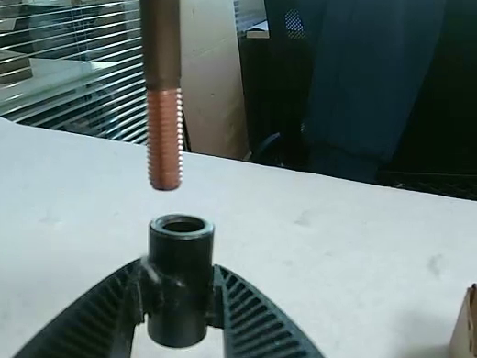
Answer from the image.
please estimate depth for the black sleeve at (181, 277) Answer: Approximately 13 cm.
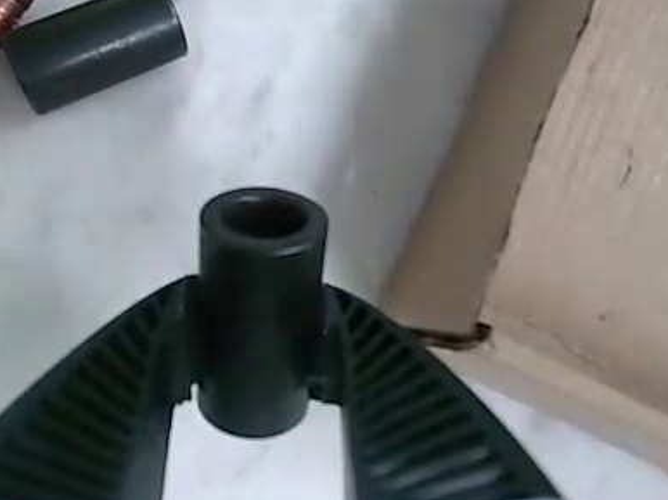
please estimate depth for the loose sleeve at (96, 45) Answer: Approximately 16 cm.
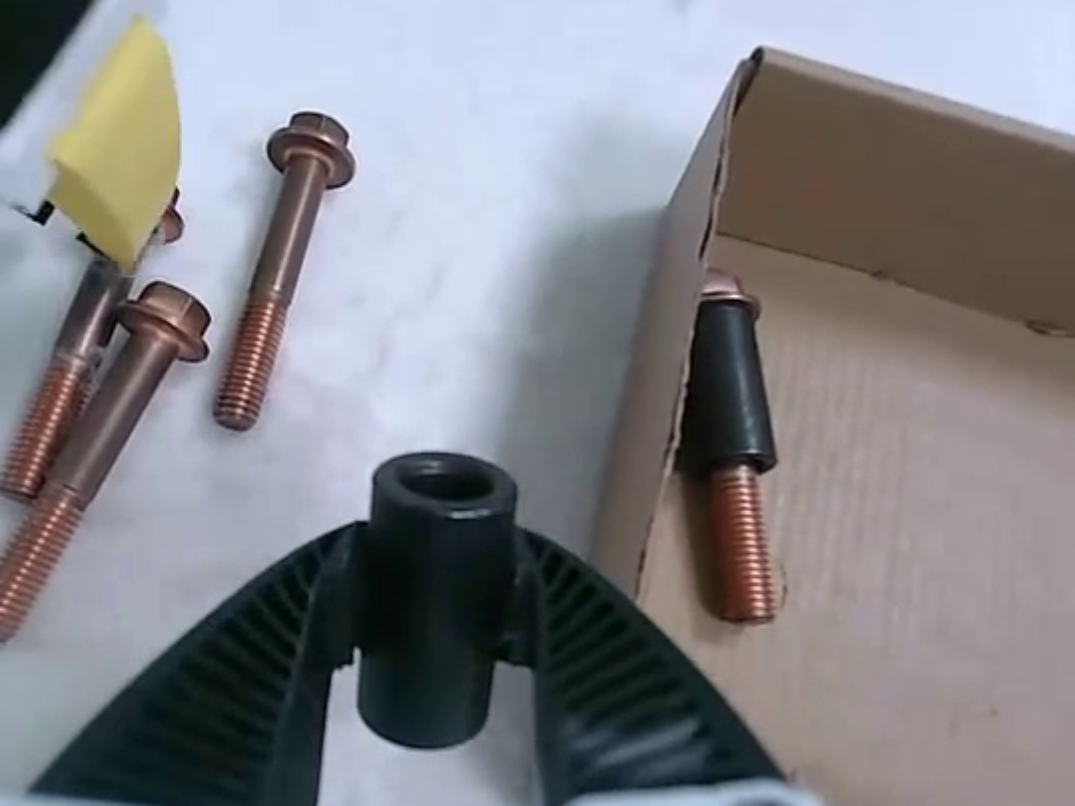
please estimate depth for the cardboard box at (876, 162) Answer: Approximately 19 cm.
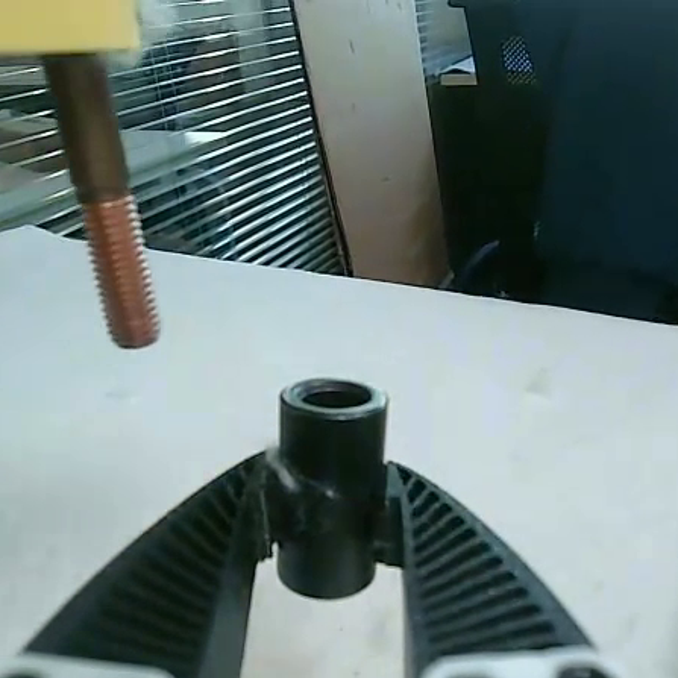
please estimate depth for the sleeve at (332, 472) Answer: Approximately 13 cm.
